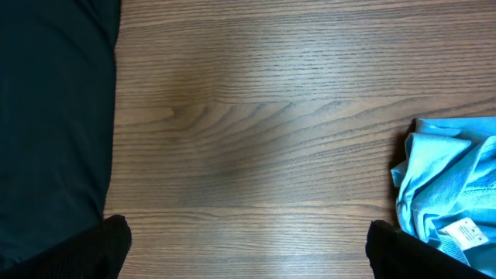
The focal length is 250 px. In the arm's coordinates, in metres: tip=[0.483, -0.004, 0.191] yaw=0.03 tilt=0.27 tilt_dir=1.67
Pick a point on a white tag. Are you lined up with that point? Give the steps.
White tag: at (463, 231)
Where the gripper would land: (251, 137)
Gap right in the picture ≈ 0.248 m
Gap up in the picture ≈ -0.104 m
Picture right, in the arm's axes = (cos(yaw), sin(yaw)) = (cos(0.03), sin(0.03)) = (1.000, 0.030)
Picture up, in the arm's axes = (-sin(yaw), cos(yaw)) = (-0.030, 1.000)
Move = gap right × picture right + gap up × picture up = 0.248 × (1.000, 0.030) + (-0.104) × (-0.030, 1.000) = (0.251, -0.097) m
Goal = tip + move = (0.483, -0.004) + (0.251, -0.097) = (0.734, -0.101) m
Length of the move = √(0.251² + (-0.097)²) = 0.269 m
Lined up (within 0.02 m)? 0.269 ≥ 0.02, so no
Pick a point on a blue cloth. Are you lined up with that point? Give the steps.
Blue cloth: at (445, 177)
Where the gripper would land: (251, 137)
Gap right in the picture ≈ 0.209 m
Gap up in the picture ≈ -0.036 m
Picture right, in the arm's axes = (cos(yaw), sin(yaw)) = (cos(0.03), sin(0.03)) = (1.000, 0.030)
Picture up, in the arm's axes = (-sin(yaw), cos(yaw)) = (-0.030, 1.000)
Move = gap right × picture right + gap up × picture up = 0.209 × (1.000, 0.030) + (-0.036) × (-0.030, 1.000) = (0.210, -0.030) m
Goal = tip + move = (0.483, -0.004) + (0.210, -0.030) = (0.693, -0.034) m
Length of the move = √(0.210² + (-0.030)²) = 0.212 m
Lined up (within 0.02 m)? 0.212 ≥ 0.02, so no
